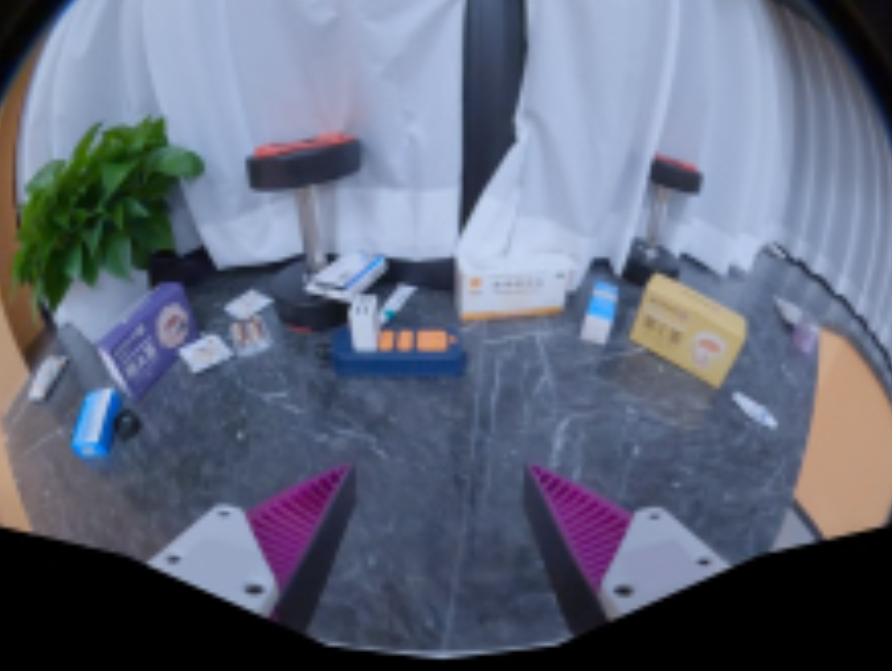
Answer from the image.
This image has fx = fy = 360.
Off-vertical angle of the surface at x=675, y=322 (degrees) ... 1°
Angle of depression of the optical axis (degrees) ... 37°
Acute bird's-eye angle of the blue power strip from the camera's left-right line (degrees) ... 2°
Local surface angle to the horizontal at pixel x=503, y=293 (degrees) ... 89°
